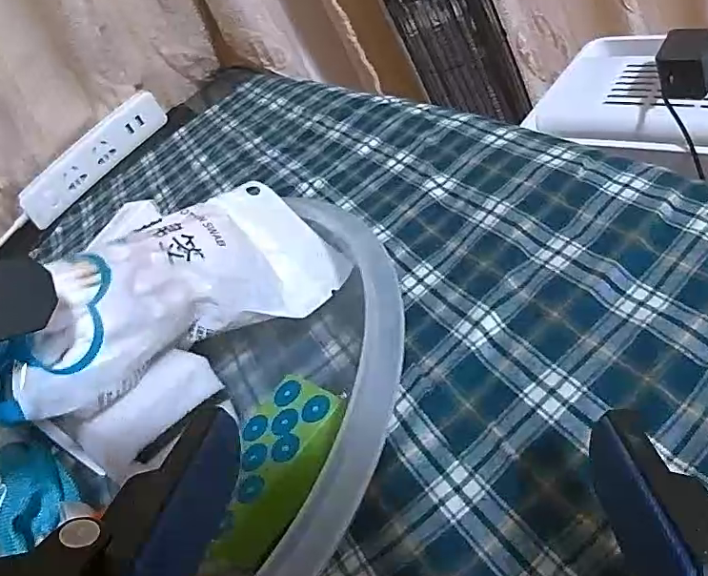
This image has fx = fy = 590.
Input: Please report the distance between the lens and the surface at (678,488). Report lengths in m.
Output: approx. 0.080 m
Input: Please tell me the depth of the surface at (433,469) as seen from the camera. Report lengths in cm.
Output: approx. 15.9 cm
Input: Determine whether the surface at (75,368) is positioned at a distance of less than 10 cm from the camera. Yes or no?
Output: no
